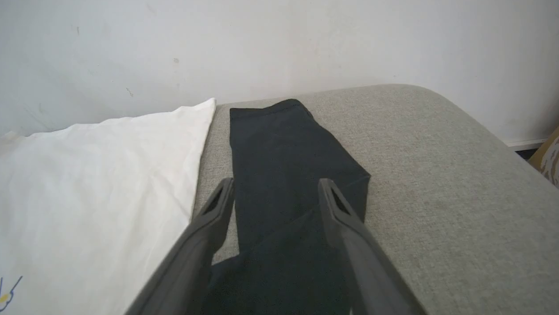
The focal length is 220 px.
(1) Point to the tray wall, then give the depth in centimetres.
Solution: not in view
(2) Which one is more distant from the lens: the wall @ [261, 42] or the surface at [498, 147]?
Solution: the wall @ [261, 42]
